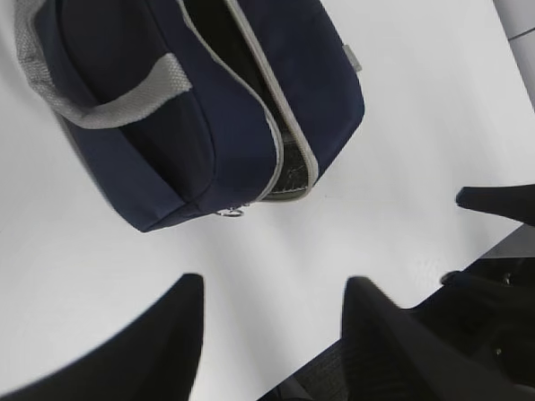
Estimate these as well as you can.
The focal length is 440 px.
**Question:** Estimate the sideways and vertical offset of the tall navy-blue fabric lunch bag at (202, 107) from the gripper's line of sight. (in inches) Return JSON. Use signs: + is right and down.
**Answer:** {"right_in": -1.5, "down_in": -1.4}

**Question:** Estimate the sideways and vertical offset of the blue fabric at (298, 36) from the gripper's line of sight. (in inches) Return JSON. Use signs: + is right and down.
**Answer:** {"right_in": 0.6, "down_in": -2.7}

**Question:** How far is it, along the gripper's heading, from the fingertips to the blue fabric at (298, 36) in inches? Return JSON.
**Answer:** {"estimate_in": 8.2}

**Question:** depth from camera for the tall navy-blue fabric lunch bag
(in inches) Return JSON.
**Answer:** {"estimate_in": 9.2}

